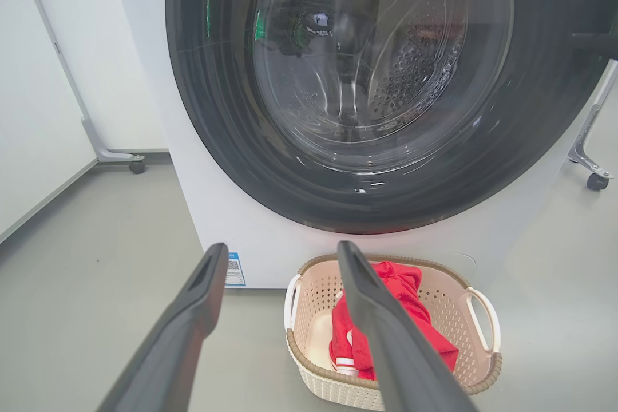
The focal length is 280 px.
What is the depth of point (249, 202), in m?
0.476
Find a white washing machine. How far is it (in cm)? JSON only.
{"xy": [340, 90], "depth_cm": 37.9}
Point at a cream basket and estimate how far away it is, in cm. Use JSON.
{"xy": [447, 293], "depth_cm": 42.2}
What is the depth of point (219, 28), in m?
0.310
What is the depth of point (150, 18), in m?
0.326
